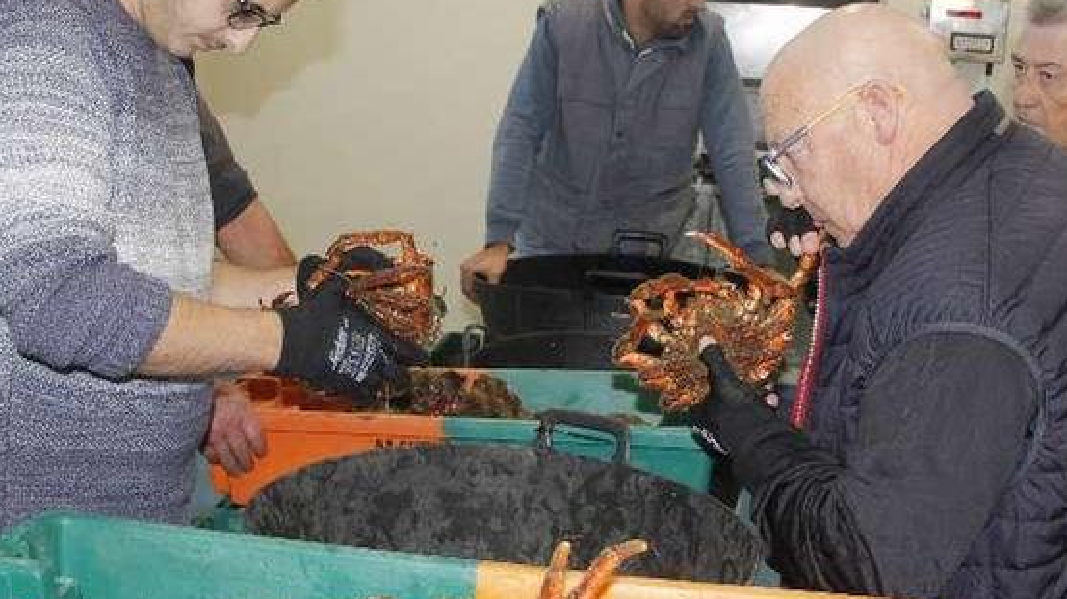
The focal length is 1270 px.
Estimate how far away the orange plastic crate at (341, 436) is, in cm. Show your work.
Edges: (214, 490), (441, 418)
Actual size: about 40.3 cm
Size in pixels = sqrt((441 - 214)^2 + (490 - 418)^2) = 238 px
Depth = focal length * actual size / size in pixels = 1270 * 40.3 / 238 = 215.0 cm
